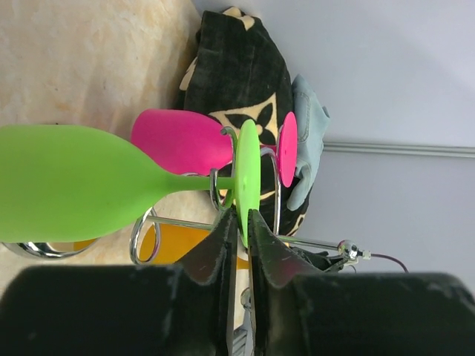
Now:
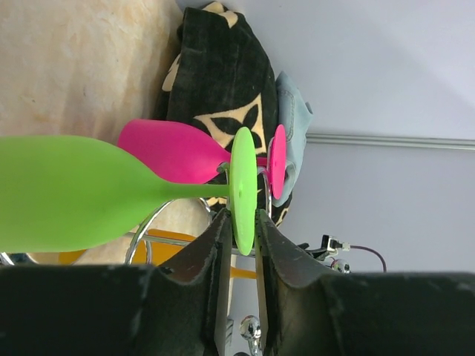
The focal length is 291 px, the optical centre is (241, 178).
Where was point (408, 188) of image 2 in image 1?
[432, 199]
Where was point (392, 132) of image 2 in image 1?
[414, 140]
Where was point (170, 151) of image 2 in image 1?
[181, 137]
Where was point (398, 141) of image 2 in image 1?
[421, 150]
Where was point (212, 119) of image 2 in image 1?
[226, 116]
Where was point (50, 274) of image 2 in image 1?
on the gripper
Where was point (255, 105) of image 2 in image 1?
[270, 104]
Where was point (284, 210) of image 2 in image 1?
[300, 216]
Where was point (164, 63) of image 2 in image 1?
[182, 64]
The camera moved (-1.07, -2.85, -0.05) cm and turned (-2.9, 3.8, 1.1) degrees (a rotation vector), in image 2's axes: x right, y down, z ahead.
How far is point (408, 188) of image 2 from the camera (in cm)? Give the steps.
In image 1: (432, 199)
Lens distortion: small
Corrected for the turn = (432, 199) rotated by (2.9, -3.8, -1.1) degrees = (405, 180)
Disparity in y = 180 - 188 = -8 px, too small to triangulate
Estimated depth ≈ 102.7 cm
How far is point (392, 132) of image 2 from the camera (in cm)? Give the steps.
In image 1: (414, 140)
Lens distortion: small
Corrected for the turn = (414, 140) rotated by (2.9, -3.8, -1.1) degrees = (389, 123)
Disparity in y = 123 - 132 = -9 px, too small to triangulate
Estimated depth ≈ 102.9 cm
